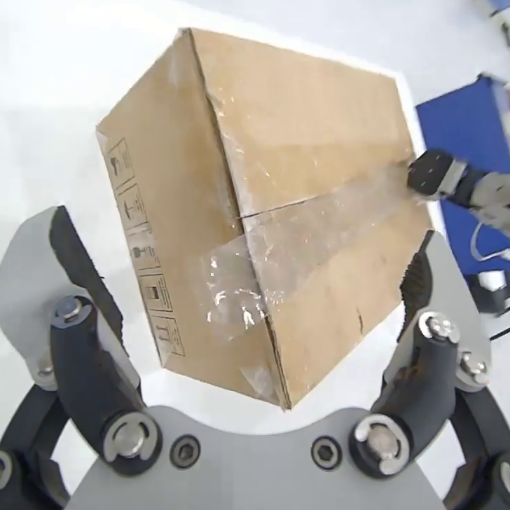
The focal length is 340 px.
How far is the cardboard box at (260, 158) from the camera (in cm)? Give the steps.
Real span ≈ 23.5 cm
Edge pixels: (226, 36), (321, 379)
Span in pixels = √((321 - 226)² + (379 - 36)²) = 356 px
Distance = focal length · real span / span in pixels = 340 · 23.5 / 356 = 22.4 cm
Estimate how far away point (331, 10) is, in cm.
211.6
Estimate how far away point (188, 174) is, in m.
0.220
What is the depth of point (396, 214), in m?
0.348
